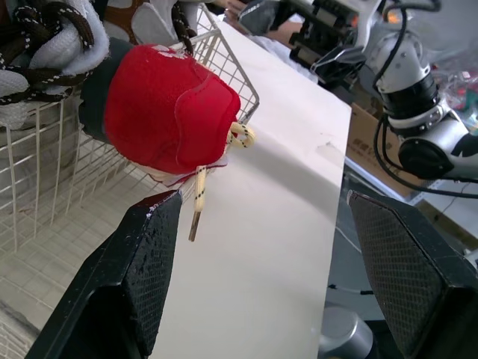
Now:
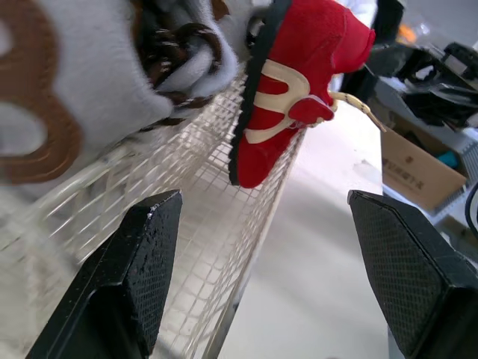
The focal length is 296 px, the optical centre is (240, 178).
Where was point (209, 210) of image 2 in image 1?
[157, 186]
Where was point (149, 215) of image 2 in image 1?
on the gripper
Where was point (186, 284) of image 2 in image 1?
hidden
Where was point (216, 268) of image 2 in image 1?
hidden
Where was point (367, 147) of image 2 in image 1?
[334, 131]
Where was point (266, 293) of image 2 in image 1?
[204, 264]
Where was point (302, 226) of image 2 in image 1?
[251, 204]
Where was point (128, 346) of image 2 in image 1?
on the gripper
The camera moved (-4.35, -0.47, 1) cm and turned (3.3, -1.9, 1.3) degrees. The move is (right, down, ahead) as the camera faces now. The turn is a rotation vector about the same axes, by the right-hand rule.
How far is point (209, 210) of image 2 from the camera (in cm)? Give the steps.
In image 1: (157, 186)
Lens distortion: small
With the camera's turn undone = (157, 186) rotated by (-3.3, 1.9, -1.3) degrees = (168, 205)
Disparity in x = 168 - 209 = -41 px
Pixels from centre = 168 - 240 = -72 px
Depth = (focal length * move right - pixels from centre * move ahead) / disparity = (296 * (-4.35) - (-72) * 1) / (-41) = (-1287.6 - (-72)) / (-41) = -1215.6 / (-41) = 29.6 cm
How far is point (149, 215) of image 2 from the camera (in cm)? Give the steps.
In image 1: it moves with the camera, so can't triangulate
Estimated depth: about 7.5 cm
